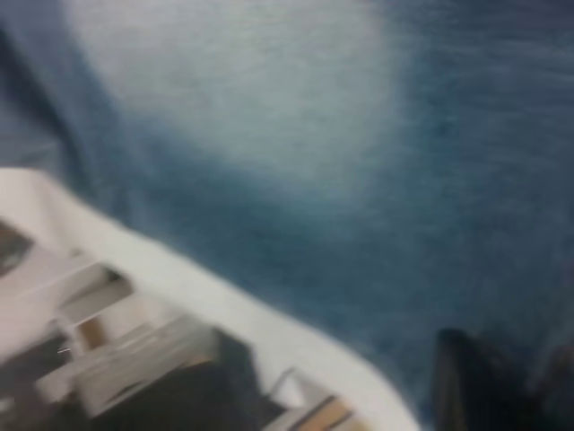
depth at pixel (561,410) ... 10.3 centimetres
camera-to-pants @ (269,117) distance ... 20.8 centimetres
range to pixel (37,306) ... 280.5 centimetres
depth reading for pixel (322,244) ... 21.5 centimetres
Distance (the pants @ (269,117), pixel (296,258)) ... 6.1 centimetres
